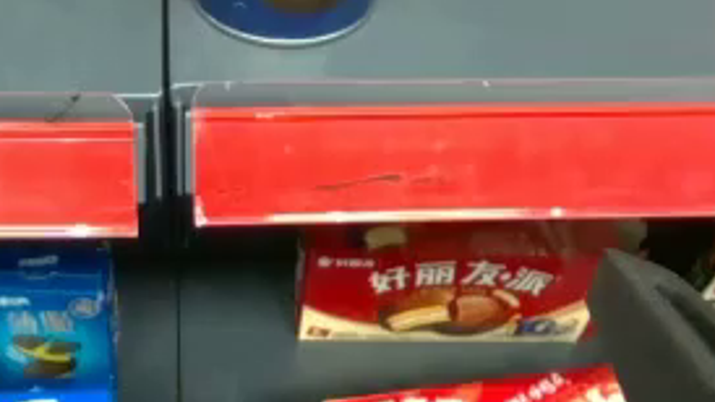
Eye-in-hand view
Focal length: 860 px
How far from the camera would you say the surface at (x=69, y=309) is in centimeters? Leave out the unit.
Answer:
56.4
Work out how far the surface at (x=648, y=163) is from the camera's viewpoint. Use centimeters. Leave out the unit.
Answer:
32.7
Work out which of the surface at (x=118, y=210) and the surface at (x=580, y=228) is closer to the camera.
Answer:
surface at (x=118, y=210)
